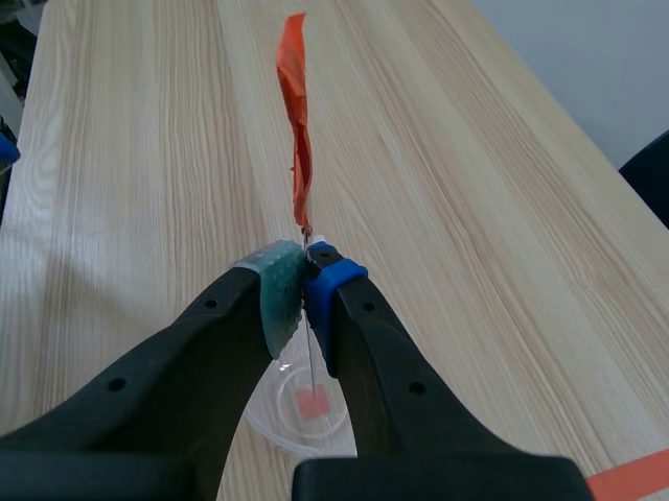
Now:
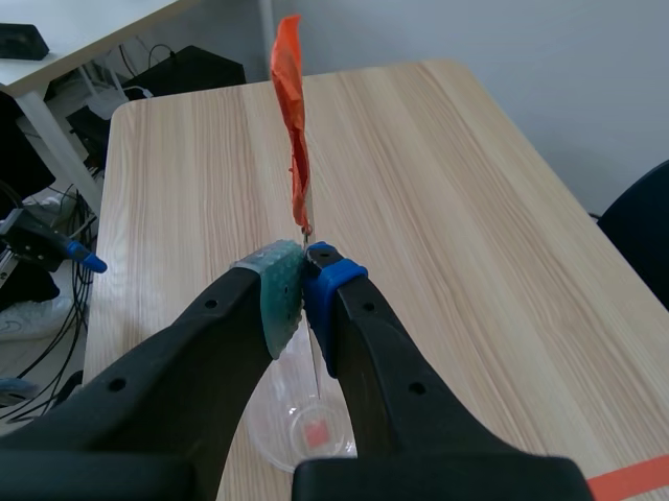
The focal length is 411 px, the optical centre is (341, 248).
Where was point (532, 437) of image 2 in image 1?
[574, 407]
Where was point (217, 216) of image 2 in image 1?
[182, 132]
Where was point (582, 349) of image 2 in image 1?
[620, 308]
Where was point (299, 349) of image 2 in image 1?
hidden
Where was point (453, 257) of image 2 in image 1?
[470, 199]
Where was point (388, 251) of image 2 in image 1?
[395, 187]
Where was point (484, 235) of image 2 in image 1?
[504, 178]
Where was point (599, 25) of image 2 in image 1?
out of view
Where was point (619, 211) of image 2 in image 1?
[636, 169]
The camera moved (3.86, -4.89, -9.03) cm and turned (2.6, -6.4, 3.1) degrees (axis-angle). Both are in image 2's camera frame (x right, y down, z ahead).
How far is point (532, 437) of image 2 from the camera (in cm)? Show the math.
Match in image 1: (574, 407)
Lens distortion: small
Without the rotation = (574, 407) rotated by (-2.6, 6.4, -3.1) degrees = (654, 427)
Parallax in x = 654 - 532 = 122 px
Pixels from centre = 654 - 341 = 313 px
Depth = (focal length * move right - pixels from centre * move ahead) / parallax = (411 * 3.86 - 313 * (-9.03)) / 122 = (1586.46 - (-2826.39)) / 122 = 4412.85 / 122 = 36.2 cm
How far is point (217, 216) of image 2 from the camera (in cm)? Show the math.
Match in image 1: (182, 132)
Lens distortion: small
Without the rotation = (182, 132) rotated by (-2.6, 6.4, -3.1) degrees = (229, 163)
Parallax in y = 163 - 216 = -53 px
Pixels from centre = 163 - 248 = -85 px
Depth = (focal length * move down - pixels from centre * move ahead) / parallax = (411 * (-4.89) - (-85) * (-9.03)) / (-53) = (-2009.79 - 767.55) / (-53) = -2777.34 / (-53) = 52.4 cm
